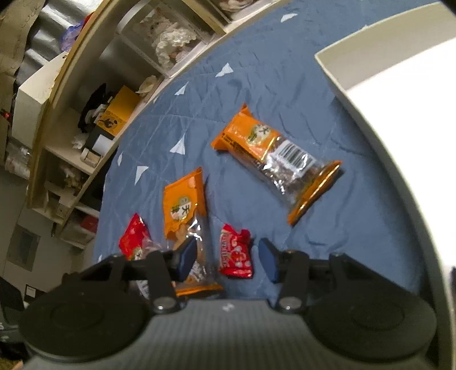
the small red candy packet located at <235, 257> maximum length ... 4 cm
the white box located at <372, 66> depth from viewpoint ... 14 cm
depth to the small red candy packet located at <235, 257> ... 17 cm
